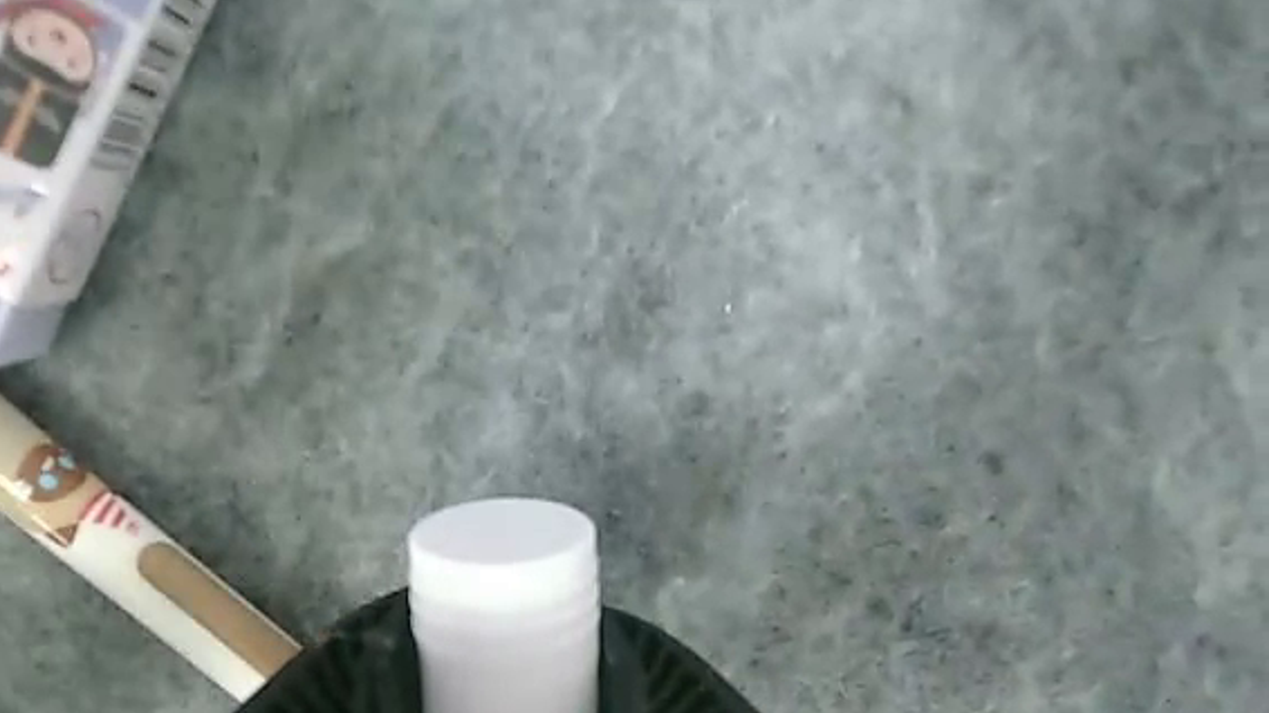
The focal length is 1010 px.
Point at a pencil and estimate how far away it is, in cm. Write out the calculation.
Location: (81, 523)
Edge pixels: (13, 522), (71, 450)
Size in pixels = √((71 - 13)² + (522 - 450)²) = 92 px
Physical size ≈ 1.1 cm
Depth = focal length × physical size / size in pixels = 1010 × 1.1 / 92 = 12.1 cm
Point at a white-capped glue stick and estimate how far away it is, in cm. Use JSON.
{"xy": [505, 588], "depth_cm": 10.9}
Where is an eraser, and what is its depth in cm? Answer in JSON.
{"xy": [48, 142], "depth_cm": 11.4}
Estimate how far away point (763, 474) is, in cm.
14.2
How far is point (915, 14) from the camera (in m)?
0.130
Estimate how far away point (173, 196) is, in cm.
13.0
